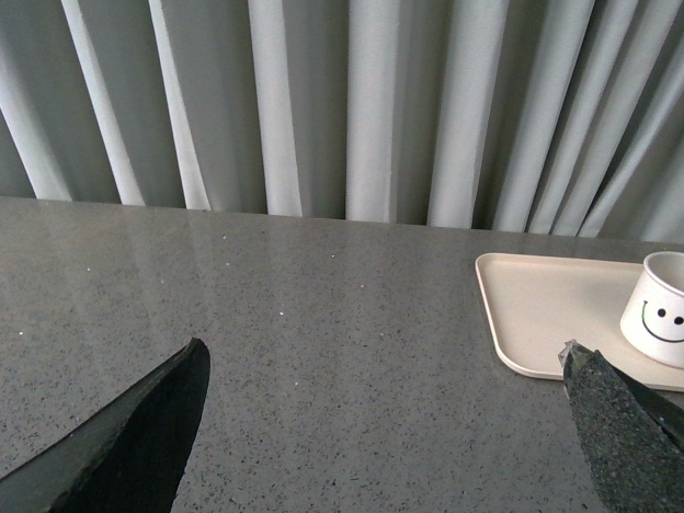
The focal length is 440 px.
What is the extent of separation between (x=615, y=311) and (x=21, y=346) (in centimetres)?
64.9

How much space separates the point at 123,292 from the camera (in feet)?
1.714

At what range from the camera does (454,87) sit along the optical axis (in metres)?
0.570

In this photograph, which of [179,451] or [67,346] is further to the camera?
[67,346]

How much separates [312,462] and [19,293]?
42.4 cm

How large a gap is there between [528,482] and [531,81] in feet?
1.550

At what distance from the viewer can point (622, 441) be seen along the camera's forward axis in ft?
0.259

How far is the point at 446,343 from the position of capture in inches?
17.81

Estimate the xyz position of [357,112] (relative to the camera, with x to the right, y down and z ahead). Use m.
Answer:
(0.022, -0.197, 0.601)

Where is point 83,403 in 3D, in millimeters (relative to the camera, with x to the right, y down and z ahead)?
(-226, 129, 378)

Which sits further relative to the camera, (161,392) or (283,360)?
(283,360)

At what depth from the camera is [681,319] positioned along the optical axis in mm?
395

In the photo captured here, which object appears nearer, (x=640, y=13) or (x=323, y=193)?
(x=640, y=13)

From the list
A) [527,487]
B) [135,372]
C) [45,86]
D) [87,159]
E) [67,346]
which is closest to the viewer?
[527,487]

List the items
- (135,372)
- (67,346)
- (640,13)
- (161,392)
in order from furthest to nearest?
(640,13), (67,346), (135,372), (161,392)

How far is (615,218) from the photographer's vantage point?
0.665 metres

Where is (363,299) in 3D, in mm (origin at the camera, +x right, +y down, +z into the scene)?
(25, 51, 517)

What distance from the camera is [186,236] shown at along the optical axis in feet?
2.127

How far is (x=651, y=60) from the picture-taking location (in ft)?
1.696

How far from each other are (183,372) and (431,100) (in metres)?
0.594

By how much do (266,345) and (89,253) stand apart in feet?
1.076

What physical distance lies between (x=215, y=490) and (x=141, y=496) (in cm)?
27.7

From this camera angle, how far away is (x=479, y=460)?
33.6 cm
